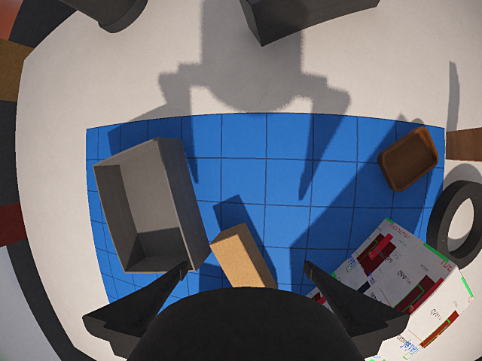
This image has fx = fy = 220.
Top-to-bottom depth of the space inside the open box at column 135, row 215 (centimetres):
4.5
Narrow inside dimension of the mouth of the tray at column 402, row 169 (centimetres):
3.9
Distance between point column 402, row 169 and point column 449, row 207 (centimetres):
7.3
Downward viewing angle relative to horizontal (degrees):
77
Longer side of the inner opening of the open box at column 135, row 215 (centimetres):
12.6
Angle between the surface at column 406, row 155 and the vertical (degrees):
90
